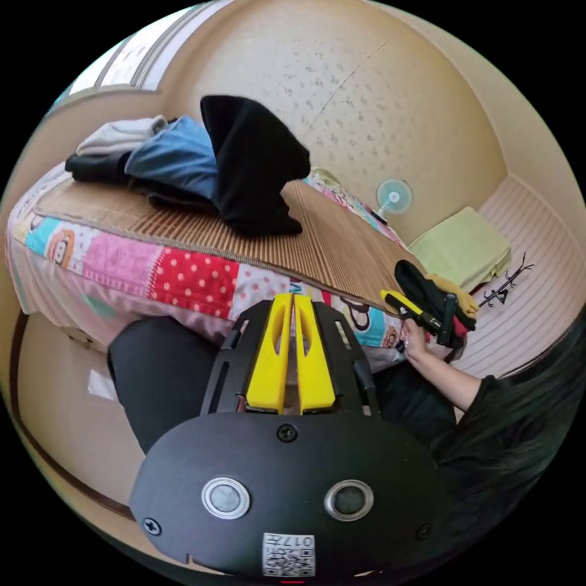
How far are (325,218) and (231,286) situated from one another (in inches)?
20.90

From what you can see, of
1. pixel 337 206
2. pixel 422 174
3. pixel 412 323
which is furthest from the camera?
pixel 422 174

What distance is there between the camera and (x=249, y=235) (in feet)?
0.991

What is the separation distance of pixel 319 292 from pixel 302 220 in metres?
0.283

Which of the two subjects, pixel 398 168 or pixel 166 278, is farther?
pixel 398 168

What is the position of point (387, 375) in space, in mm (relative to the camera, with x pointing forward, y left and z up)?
(554, -348, -287)

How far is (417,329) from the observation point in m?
0.403

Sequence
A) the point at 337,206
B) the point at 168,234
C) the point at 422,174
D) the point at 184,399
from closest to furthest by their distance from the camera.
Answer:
the point at 184,399 < the point at 168,234 < the point at 337,206 < the point at 422,174

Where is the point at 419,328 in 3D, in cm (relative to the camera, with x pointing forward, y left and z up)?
(40.3, -34.5, -8.2)

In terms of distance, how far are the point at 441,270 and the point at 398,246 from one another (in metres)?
1.217

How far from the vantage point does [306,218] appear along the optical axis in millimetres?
515

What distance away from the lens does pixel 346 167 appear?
4.655 ft

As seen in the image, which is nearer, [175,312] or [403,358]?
[175,312]

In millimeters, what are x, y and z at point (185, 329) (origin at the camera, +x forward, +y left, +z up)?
(217, 158, -44)

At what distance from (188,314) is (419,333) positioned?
529mm

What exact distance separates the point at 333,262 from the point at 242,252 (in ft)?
0.766

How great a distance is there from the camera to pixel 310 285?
0.307 meters

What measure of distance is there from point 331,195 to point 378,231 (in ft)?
1.429

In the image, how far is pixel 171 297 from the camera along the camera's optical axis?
0.645ft

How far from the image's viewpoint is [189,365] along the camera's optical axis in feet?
0.621

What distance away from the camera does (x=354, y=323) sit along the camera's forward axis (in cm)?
33.9

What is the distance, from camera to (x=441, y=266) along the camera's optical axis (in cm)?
179.7

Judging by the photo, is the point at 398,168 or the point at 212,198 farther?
the point at 398,168
